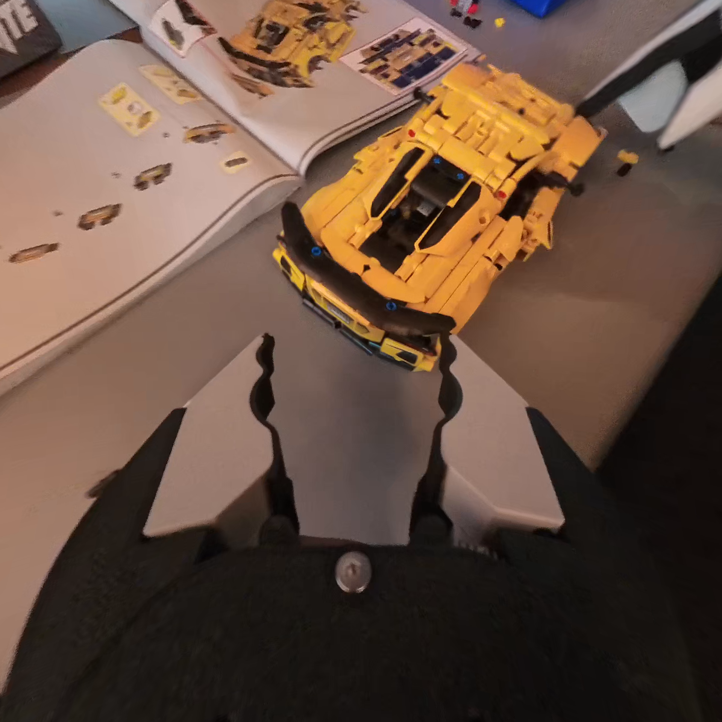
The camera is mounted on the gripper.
Prompt: camera to the yellow lego car at (x=433, y=230) longer than camera to the open instruction book at (x=156, y=164)? (yes/no)
Response: No

Prompt: What is the depth value of the spot at pixel (x=660, y=326)?
Response: Around 22.9 cm.

Prompt: Is the grey table at (x=566, y=332) less than 9 cm away from where the picture was taken? (yes/no)
Response: No

Prompt: depth of the spot at pixel (x=2, y=16)
Response: Somewhere near 21.9 cm.

Prompt: Work out how far the grey table at (x=566, y=332) is from the open instruction book at (x=156, y=164).
Response: I get 31.7 cm.

Prompt: Along the viewing direction, how far away is the spot at pixel (x=420, y=450)?
Response: It's about 18.4 cm away.

